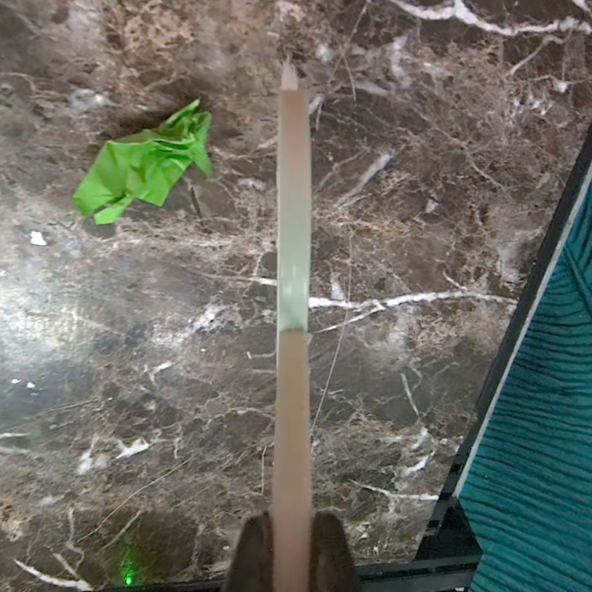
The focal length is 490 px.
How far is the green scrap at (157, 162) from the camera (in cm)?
22.2
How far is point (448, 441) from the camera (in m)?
0.384
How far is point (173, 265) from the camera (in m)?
0.267
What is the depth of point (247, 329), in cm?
29.5
